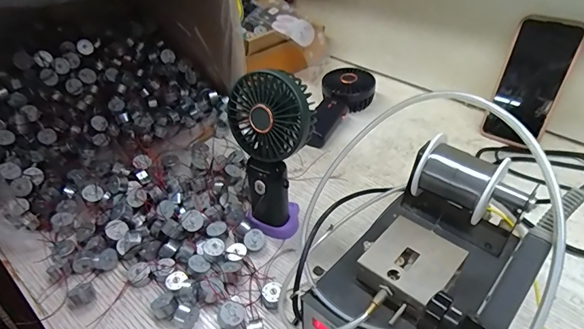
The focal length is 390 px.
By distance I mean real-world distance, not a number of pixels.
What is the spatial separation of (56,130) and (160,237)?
24.5 centimetres

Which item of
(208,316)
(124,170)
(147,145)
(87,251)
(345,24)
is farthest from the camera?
(345,24)

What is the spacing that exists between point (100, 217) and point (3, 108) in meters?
0.21

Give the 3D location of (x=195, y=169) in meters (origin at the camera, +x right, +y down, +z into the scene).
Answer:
(-0.132, 0.008, 0.529)

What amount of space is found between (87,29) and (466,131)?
625 mm

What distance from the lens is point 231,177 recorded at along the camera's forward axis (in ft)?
1.70

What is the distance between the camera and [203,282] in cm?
38.4

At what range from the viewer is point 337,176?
532mm

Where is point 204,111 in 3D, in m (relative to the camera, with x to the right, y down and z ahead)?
(-0.138, -0.082, 0.611)

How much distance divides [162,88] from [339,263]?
0.44 metres

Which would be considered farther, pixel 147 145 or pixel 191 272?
pixel 147 145

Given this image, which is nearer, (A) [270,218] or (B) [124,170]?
(A) [270,218]

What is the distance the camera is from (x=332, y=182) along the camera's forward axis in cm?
51.8

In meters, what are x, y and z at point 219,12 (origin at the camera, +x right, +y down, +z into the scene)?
(-0.095, -0.196, 0.515)

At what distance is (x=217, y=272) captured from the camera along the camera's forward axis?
409mm

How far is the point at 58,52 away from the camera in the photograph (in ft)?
1.83

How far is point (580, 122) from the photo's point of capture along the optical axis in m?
0.52

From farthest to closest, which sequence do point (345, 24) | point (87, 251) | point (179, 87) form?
point (345, 24), point (179, 87), point (87, 251)

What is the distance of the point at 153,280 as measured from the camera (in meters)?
0.41

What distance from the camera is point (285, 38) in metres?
0.69

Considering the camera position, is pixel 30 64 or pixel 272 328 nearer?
pixel 272 328

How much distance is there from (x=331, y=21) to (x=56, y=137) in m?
0.53

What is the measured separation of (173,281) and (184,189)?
0.12 m
